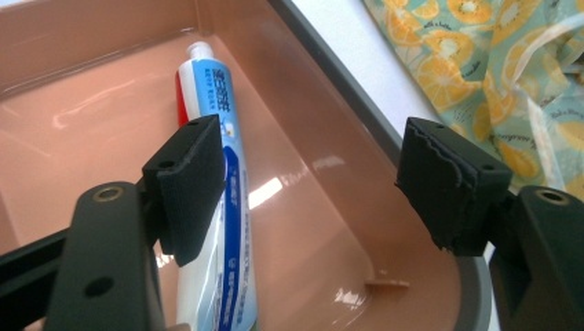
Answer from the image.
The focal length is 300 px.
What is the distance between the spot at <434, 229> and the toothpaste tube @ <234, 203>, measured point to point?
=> 3.8 inches
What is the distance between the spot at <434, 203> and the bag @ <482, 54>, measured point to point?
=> 9.6 inches
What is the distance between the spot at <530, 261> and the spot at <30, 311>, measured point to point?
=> 4.1 inches
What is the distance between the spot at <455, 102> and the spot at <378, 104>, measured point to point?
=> 2.8 inches
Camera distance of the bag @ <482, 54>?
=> 10.4 inches
